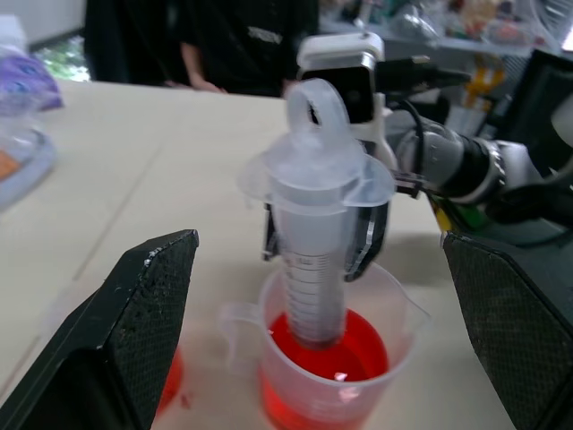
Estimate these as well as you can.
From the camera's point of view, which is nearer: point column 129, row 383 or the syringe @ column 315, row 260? Point column 129, row 383
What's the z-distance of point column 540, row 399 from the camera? 6.3 cm
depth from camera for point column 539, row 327 6.4 cm
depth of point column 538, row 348 6.4 cm
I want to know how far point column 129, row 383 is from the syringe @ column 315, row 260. 10.0 cm
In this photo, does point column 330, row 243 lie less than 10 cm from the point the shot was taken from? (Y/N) N
